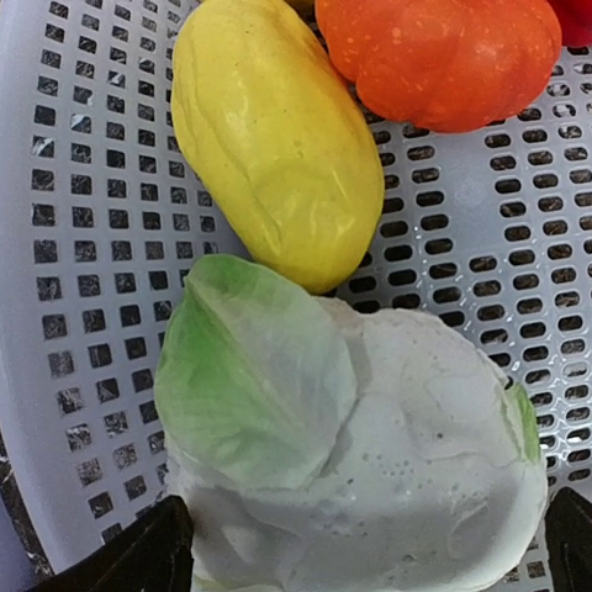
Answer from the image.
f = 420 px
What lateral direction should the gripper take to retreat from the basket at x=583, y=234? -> left
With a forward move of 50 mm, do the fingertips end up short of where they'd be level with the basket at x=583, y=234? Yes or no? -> yes
